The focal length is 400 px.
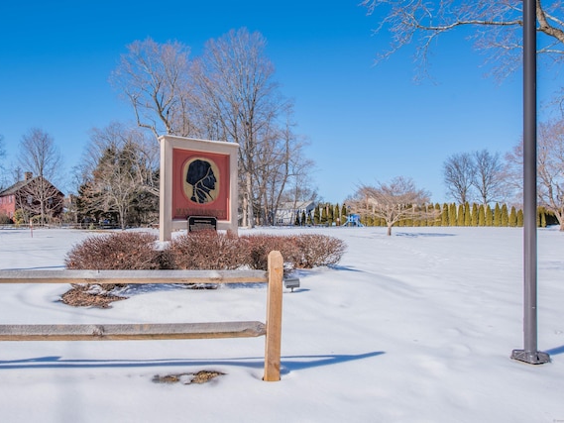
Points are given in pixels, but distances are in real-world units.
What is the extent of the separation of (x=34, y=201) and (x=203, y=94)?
29.0 meters

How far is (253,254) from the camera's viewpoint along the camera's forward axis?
7.87 m

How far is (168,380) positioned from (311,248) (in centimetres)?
594

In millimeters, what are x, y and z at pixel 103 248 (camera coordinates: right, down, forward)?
(-3017, 619, 6745)

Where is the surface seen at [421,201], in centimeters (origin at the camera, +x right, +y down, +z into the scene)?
(891, -64, 2606)

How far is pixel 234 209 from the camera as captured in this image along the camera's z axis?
1175 centimetres

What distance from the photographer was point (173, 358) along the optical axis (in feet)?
12.9

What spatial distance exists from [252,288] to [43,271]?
4.44 meters

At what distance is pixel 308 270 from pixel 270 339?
5592 millimetres

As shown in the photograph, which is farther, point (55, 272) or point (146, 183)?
point (146, 183)

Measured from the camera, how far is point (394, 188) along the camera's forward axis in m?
25.6

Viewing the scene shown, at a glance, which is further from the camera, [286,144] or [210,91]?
[286,144]

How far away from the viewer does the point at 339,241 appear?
30.9 feet

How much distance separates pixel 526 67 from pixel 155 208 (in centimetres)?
3979

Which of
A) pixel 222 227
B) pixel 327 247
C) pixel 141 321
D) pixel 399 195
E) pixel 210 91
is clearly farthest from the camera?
pixel 210 91

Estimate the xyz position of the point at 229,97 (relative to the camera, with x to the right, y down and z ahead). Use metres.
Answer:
(-4.31, -9.34, 32.98)

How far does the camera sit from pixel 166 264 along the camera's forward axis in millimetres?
7263

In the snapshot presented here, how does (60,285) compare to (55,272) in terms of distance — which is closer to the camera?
(55,272)

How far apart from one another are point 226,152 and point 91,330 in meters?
9.13

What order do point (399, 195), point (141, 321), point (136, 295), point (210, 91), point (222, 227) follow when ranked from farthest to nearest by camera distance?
point (210, 91) > point (399, 195) > point (222, 227) > point (136, 295) > point (141, 321)

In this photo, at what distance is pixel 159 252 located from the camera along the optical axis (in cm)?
732

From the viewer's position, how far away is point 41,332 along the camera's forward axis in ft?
9.64

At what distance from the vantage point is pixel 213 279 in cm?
332
